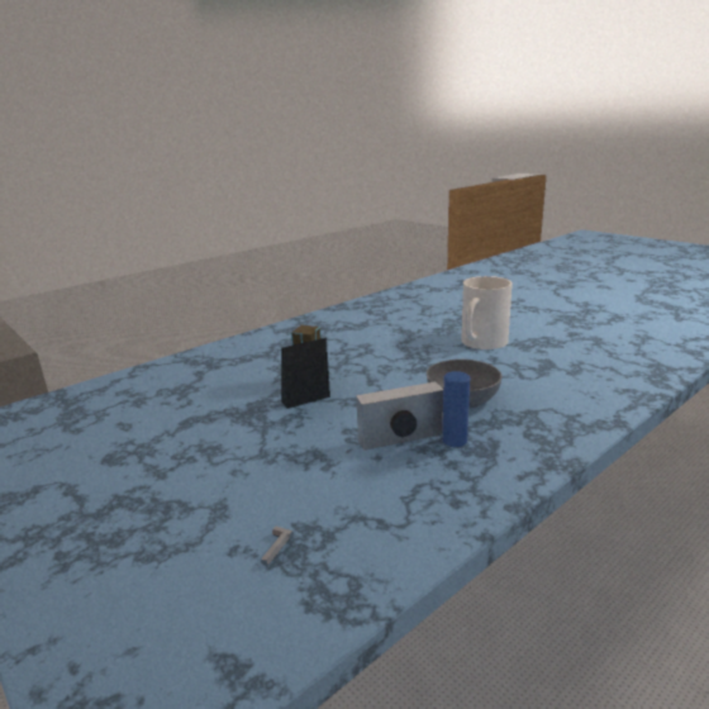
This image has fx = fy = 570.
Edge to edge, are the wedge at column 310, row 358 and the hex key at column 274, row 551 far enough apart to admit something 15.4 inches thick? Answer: Nope.
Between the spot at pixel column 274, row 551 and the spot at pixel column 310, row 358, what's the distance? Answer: 12.0 inches.
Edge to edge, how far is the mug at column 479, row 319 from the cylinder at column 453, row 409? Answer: 9.6 inches.
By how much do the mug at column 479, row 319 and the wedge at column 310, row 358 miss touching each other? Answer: 9.7 inches.
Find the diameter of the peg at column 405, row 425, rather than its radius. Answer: 1.2 inches.
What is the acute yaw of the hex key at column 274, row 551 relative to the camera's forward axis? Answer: 26°.
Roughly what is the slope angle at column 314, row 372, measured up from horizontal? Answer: 90°.
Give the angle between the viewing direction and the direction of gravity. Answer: 67°.
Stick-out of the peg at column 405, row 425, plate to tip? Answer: 0.4 inches.
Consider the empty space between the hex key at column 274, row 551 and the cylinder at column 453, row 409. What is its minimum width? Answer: 8.7 inches.
